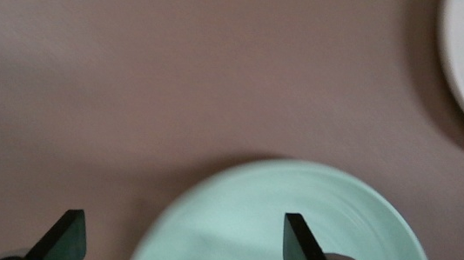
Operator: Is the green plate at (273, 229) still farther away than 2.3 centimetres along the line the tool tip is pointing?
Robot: Yes.
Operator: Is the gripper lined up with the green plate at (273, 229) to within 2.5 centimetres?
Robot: No.
